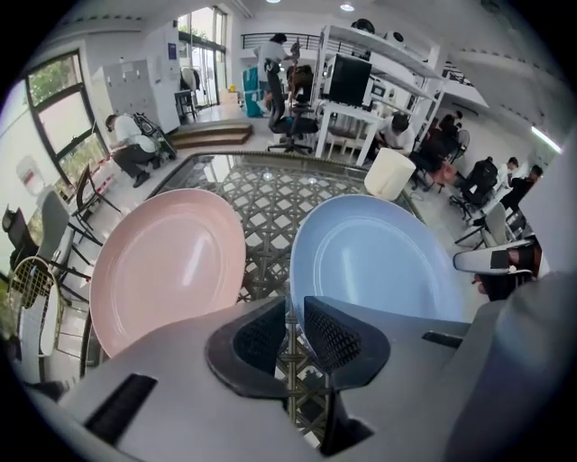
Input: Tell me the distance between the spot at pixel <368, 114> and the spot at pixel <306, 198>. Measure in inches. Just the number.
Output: 56.0
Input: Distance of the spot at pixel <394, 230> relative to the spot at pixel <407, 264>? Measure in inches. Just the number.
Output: 2.0
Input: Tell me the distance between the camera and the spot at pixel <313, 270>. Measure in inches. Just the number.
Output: 5.4
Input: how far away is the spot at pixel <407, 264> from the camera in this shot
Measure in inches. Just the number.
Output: 5.7
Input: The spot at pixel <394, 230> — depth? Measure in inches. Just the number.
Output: 6.4
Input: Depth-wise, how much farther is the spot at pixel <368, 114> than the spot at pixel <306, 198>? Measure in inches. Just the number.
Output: 27.3
